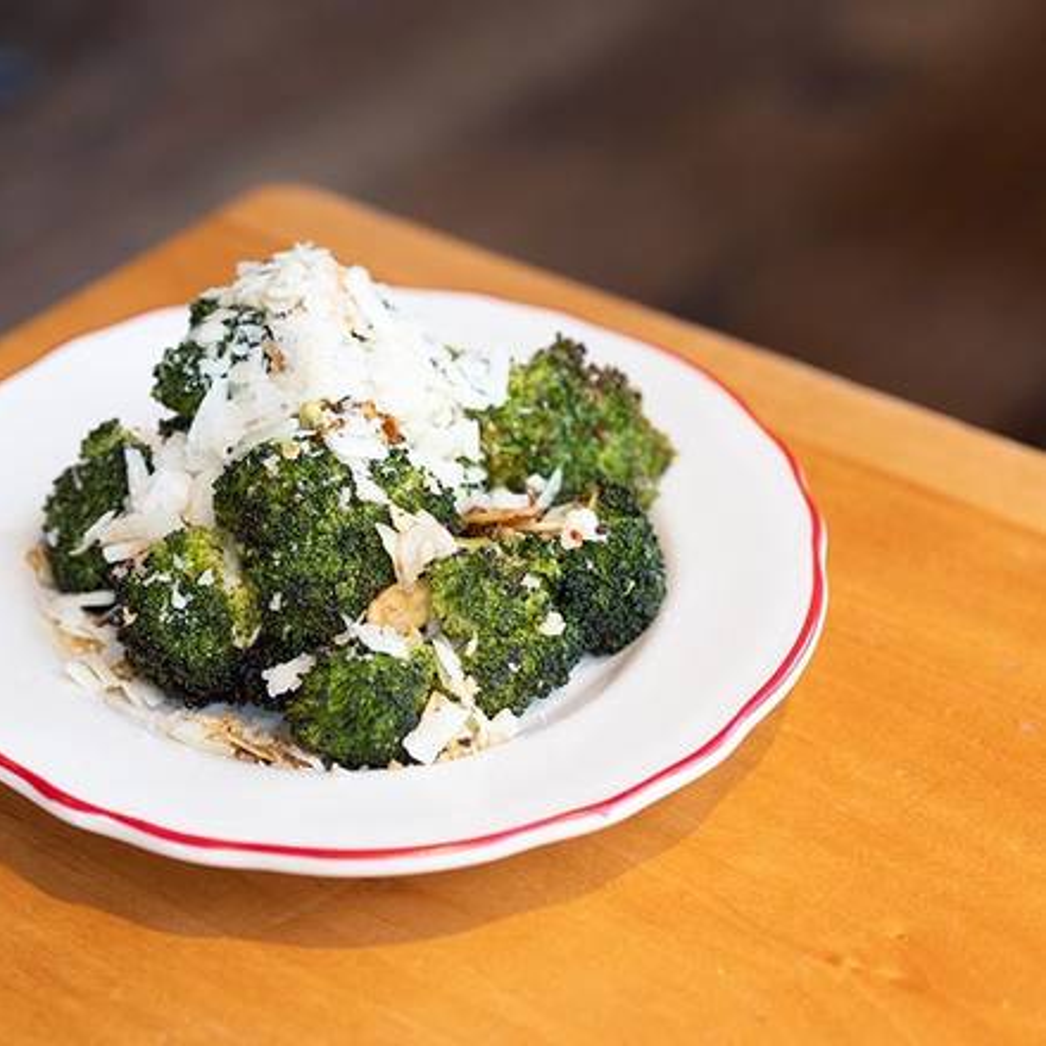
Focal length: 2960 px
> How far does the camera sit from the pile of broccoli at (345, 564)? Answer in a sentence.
Seen from the camera, the pile of broccoli at (345, 564) lies at a depth of 72.1 cm.
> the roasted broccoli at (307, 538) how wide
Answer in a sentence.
The breadth of the roasted broccoli at (307, 538) is about 5.0 cm.
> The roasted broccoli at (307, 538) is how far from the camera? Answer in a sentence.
The roasted broccoli at (307, 538) lies at roughly 71.9 cm from the camera.
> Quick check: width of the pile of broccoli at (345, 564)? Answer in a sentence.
The width of the pile of broccoli at (345, 564) is 14.8 cm.
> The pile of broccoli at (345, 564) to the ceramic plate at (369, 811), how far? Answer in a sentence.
The direct distance between the pile of broccoli at (345, 564) and the ceramic plate at (369, 811) works out to 6.9 cm.
